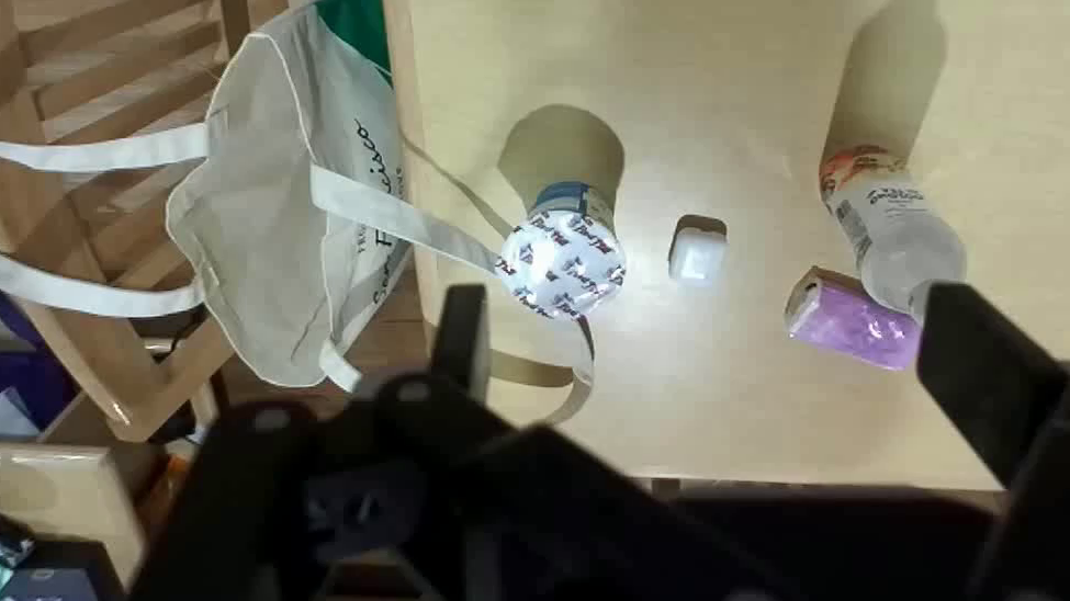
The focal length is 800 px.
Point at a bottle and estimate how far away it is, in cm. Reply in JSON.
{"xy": [908, 247], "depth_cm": 50.8}
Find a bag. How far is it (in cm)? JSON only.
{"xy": [293, 192], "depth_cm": 78.1}
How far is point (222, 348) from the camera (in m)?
0.82
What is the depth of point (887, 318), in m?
0.69
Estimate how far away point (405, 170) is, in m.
0.69
